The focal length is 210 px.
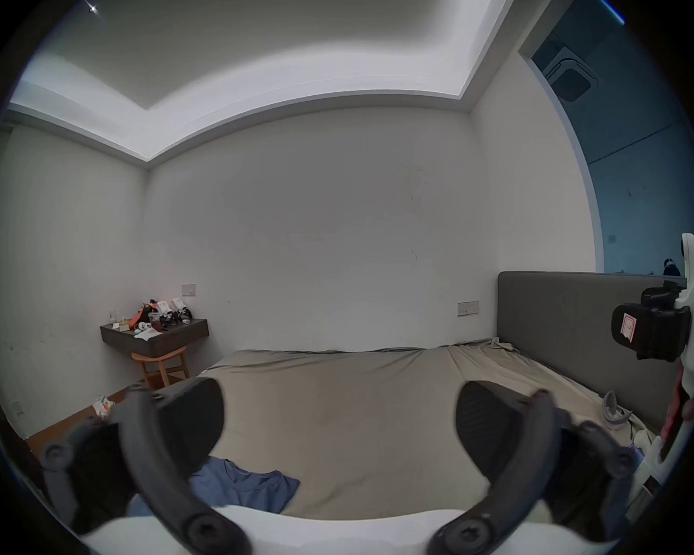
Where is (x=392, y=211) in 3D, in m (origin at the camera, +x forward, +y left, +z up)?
(1.371, -0.303, 0.444)

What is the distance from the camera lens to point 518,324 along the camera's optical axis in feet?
3.46

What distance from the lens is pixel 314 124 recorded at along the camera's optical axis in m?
1.37

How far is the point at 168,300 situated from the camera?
1.51 metres

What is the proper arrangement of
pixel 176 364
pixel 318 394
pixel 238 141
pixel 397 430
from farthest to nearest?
pixel 238 141 → pixel 176 364 → pixel 318 394 → pixel 397 430

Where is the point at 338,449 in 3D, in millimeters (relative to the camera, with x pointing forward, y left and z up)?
(541, 25, -550)

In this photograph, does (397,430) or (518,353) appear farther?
(518,353)

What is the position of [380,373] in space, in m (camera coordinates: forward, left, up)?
(1.077, -0.182, -0.523)

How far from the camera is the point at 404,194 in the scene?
1.36 metres

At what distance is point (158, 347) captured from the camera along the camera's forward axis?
0.94 metres

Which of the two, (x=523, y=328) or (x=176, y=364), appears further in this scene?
(x=176, y=364)

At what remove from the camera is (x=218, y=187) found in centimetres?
143.3

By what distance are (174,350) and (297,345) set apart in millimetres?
885

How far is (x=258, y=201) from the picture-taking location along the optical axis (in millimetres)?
1421

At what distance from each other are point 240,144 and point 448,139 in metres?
1.66

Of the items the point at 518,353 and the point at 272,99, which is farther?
the point at 272,99

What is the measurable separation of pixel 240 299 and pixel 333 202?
97.0cm

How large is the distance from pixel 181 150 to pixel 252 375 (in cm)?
207.0

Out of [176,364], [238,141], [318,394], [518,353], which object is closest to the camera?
[318,394]

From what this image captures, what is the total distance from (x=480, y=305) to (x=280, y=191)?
65.61 inches

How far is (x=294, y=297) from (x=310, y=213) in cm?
58.9

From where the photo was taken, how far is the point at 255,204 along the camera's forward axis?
142.4 centimetres

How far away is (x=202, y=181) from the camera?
1438 mm
